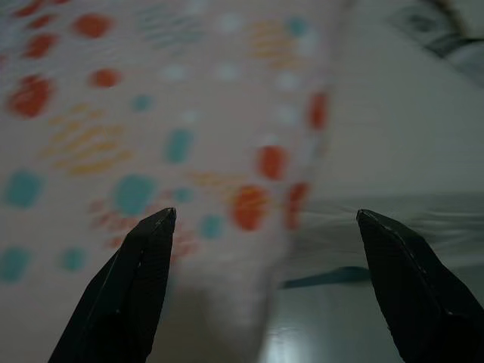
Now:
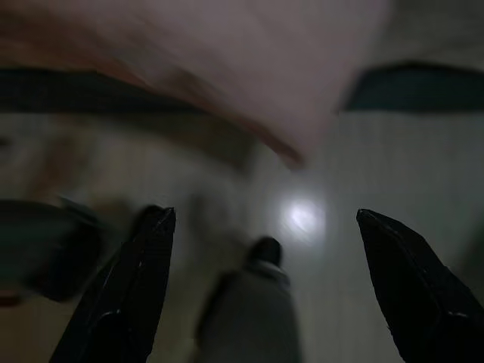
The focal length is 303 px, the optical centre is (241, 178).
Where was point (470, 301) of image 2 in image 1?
on the gripper
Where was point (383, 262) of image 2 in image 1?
on the gripper
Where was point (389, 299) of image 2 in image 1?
on the gripper
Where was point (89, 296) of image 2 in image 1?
on the gripper
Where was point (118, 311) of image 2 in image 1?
on the gripper
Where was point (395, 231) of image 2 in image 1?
on the gripper
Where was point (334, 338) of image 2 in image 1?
out of view
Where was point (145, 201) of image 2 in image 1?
out of view
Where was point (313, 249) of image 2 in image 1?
out of view
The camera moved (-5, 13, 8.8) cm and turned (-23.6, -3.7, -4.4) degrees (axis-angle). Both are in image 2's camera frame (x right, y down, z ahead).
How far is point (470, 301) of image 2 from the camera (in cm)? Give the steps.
Same point in image 1: it moves with the camera, so can't triangulate
Estimated depth: about 6.5 cm
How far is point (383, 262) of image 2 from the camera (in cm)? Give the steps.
Same point in image 1: it moves with the camera, so can't triangulate
Estimated depth: about 9.2 cm
